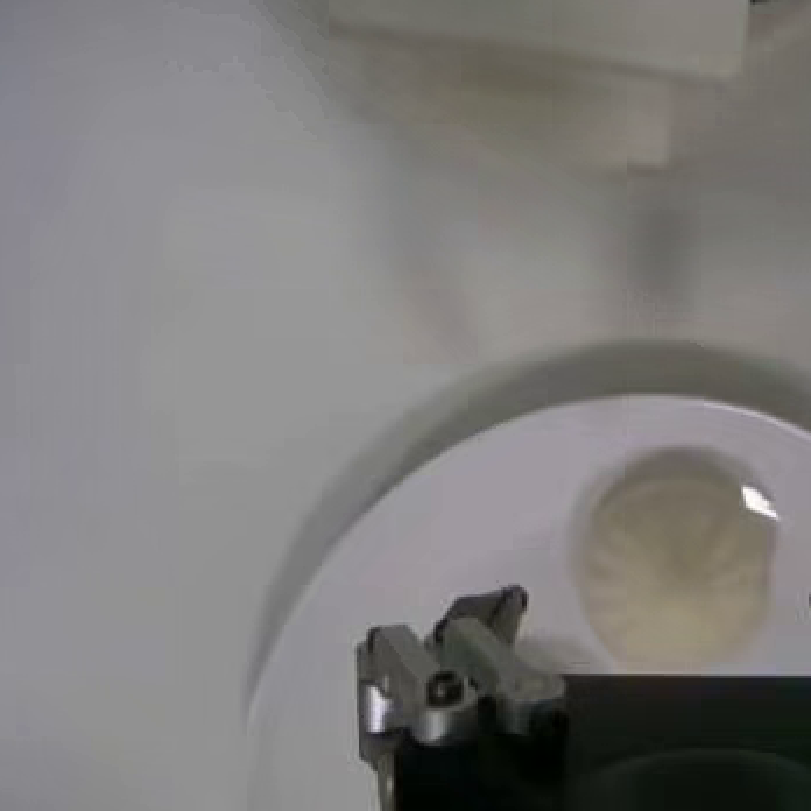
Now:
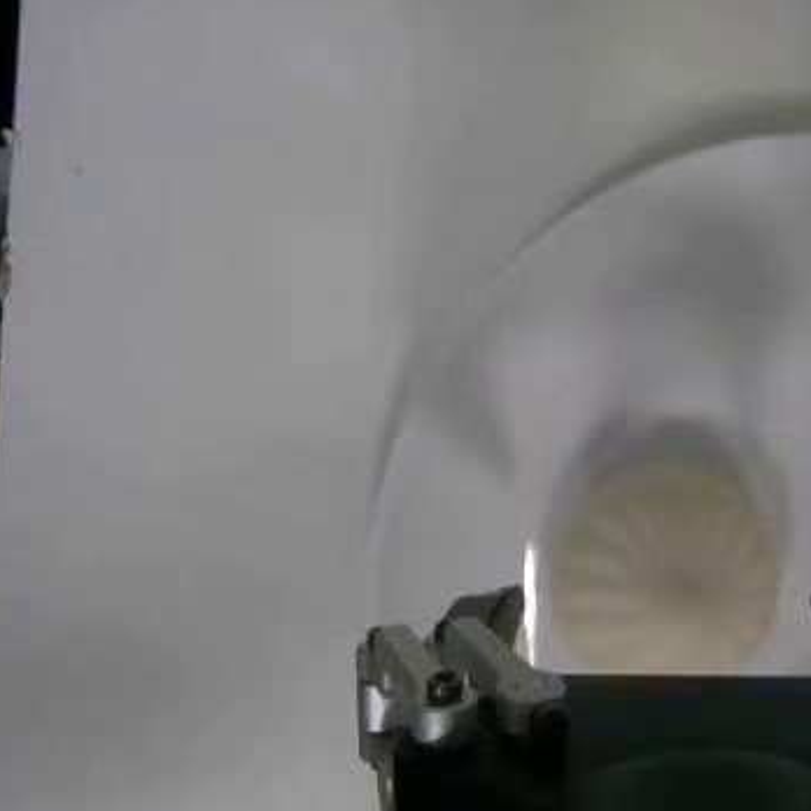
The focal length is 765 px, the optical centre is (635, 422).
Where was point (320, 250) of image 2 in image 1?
[175, 516]
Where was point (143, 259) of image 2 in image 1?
[7, 540]
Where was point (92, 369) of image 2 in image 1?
out of view
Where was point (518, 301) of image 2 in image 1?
[354, 554]
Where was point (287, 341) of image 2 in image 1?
[149, 601]
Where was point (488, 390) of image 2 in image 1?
[333, 633]
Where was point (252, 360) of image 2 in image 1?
[117, 621]
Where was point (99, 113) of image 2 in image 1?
out of view
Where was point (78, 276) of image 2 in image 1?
out of view
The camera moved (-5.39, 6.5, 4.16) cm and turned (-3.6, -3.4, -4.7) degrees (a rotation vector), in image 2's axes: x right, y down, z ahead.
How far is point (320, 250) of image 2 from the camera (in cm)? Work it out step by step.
Same point in image 1: (175, 516)
Lens distortion: small
Without the rotation = (175, 516) rotated by (3.6, 3.4, 4.7) degrees = (233, 431)
Disparity in y = 431 − 250 = 181 px
Pixels from centre = 431 − 422 = 9 px
Depth = (focal length × move down − pixels from centre × move ahead) / disparity = (765 × 6.5 − 9 × 4.16) / 181 = (4972.5 − 37.44) / 181 = 4935.06 / 181 = 27.3 cm
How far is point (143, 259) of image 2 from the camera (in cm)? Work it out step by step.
Same point in image 1: (7, 540)
Lens distortion: small
Without the rotation = (7, 540) rotated by (3.6, 3.4, 4.7) degrees = (77, 440)
Disparity in y = 440 − 259 = 181 px
Pixels from centre = 440 − 422 = 18 px
Depth = (focal length × move down − pixels from centre × move ahead) / disparity = (765 × 6.5 − 18 × 4.16) / 181 = (4972.5 − 74.88) / 181 = 4897.62 / 181 = 27.1 cm
